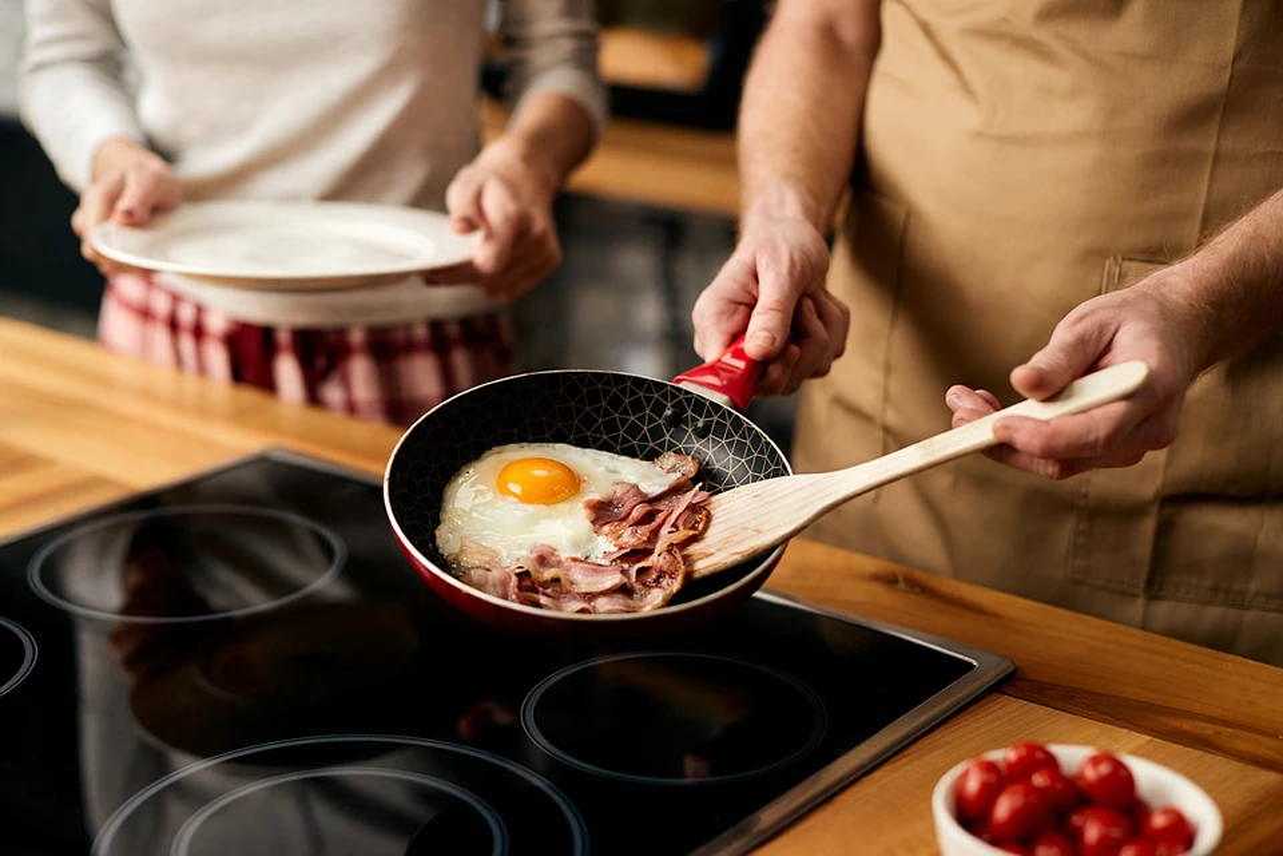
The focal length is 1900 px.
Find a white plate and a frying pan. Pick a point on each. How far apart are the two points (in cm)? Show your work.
White plate: at (289, 244), depth ≈ 130.0 cm
Frying pan: at (596, 428), depth ≈ 104.6 cm
Difference in the image plane ≈ 25.0 cm
Depth difference = 130.0 - 104.6 = 25.4 cm
Straight-line distance = √(difference in the image plane² + depth difference²) = √(25.0² + 25.4²) = 35.6 cm
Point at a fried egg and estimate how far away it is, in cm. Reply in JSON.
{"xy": [536, 499], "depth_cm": 98.1}
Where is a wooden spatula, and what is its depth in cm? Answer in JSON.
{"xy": [829, 490], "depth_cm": 90.0}
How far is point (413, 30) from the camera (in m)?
1.36
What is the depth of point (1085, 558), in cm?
115.9
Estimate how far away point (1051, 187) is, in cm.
111.8
